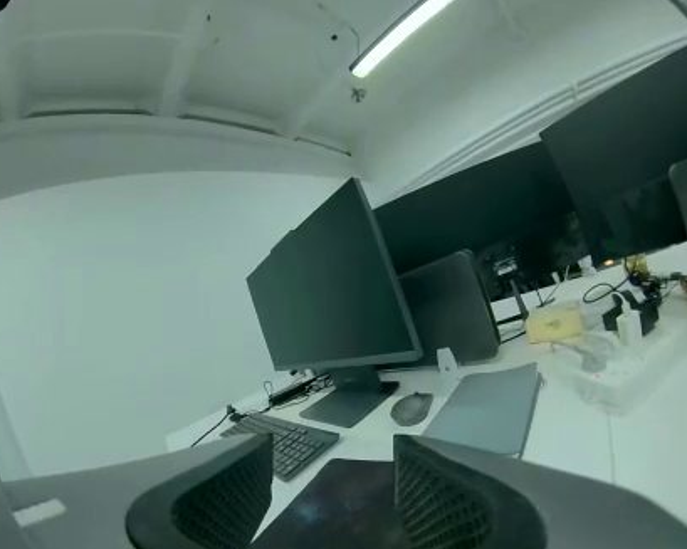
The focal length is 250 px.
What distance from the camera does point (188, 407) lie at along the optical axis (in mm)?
1326

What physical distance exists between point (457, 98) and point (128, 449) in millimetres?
4620

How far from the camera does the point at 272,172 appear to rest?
9.032 ft

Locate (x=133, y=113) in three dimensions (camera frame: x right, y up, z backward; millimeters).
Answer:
(-2098, 1766, -1955)

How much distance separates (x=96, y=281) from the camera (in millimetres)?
1250

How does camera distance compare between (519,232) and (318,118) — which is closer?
(519,232)

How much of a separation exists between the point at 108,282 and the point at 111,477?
1.958 m

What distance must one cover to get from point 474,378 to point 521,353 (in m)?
0.145

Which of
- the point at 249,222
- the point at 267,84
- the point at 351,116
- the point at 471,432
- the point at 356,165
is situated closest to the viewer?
the point at 471,432

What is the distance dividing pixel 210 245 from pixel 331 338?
70.05 inches

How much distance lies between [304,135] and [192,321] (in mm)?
3151

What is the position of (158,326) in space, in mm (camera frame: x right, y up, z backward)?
(-1234, -315, -1417)

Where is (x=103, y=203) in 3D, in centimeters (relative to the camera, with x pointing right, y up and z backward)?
(-179.1, 61.0, -145.4)

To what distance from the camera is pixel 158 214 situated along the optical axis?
1.723 m

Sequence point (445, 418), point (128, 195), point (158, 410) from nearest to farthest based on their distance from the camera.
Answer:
point (445, 418) → point (158, 410) → point (128, 195)

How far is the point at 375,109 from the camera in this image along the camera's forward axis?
352.3cm

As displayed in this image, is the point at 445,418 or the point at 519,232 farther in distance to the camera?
the point at 519,232

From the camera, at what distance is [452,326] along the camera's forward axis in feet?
1.754

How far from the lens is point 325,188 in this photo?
3.228 meters

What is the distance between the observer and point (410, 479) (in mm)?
71

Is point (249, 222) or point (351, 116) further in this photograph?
point (351, 116)

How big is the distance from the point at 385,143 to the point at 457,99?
3.892ft

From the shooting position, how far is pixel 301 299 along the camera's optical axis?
58.3 cm
